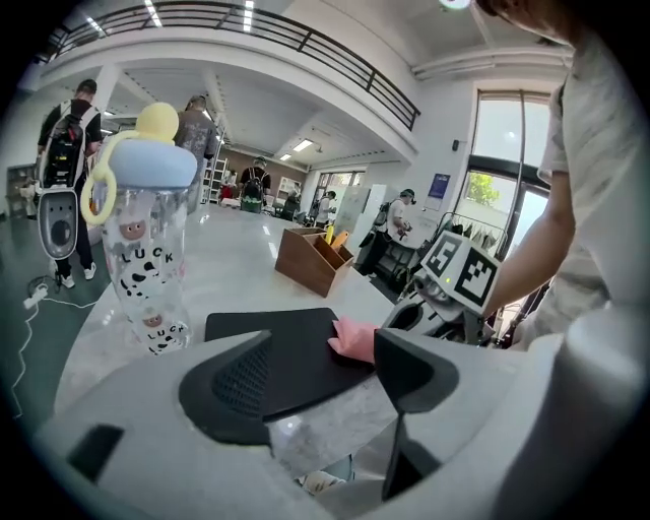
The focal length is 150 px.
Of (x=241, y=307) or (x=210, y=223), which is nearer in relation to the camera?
(x=241, y=307)

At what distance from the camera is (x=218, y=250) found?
38.7 cm

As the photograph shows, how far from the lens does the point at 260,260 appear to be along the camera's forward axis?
421 mm

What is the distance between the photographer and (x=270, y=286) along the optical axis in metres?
0.32

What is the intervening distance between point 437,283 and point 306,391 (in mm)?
204

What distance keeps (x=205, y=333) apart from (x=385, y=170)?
12.775ft

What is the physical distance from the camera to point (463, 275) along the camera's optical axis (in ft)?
0.42

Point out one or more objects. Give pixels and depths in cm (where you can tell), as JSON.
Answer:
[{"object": "cloth", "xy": [354, 339], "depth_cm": 18.8}, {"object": "book", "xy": [274, 345]}]

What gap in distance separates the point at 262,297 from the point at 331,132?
3.82 metres

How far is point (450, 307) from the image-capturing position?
14.1 centimetres

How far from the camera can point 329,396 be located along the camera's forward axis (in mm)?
145

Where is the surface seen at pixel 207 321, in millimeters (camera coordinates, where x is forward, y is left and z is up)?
(173, 161, -91)

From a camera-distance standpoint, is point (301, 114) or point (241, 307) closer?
point (241, 307)

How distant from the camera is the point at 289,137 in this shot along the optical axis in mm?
3462

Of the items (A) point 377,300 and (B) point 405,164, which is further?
(B) point 405,164

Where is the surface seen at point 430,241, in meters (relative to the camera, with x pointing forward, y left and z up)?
(2.261, -1.765, 0.241)

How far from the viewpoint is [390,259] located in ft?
9.28

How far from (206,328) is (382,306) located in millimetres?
400
